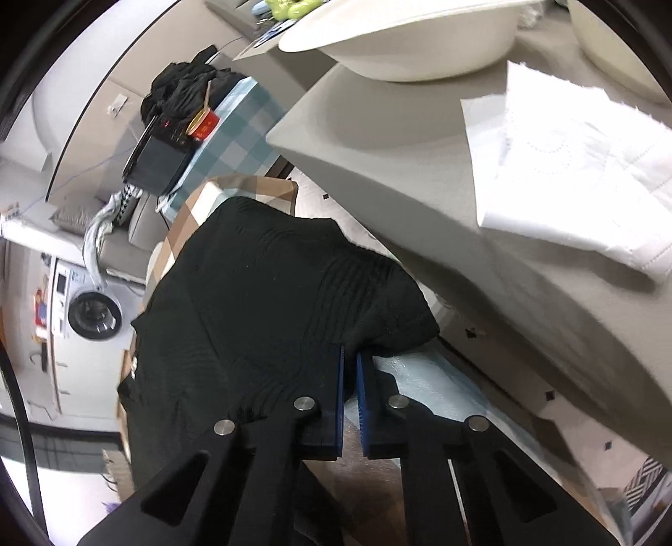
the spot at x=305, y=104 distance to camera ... 12.9 centimeters
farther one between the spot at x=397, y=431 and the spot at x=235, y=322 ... the spot at x=235, y=322
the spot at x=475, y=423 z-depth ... 6.7 centimeters
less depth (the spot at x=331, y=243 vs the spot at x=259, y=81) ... the spot at x=331, y=243
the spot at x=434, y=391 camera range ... 11.8 centimeters
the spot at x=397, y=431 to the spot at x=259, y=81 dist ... 77.3 centimeters
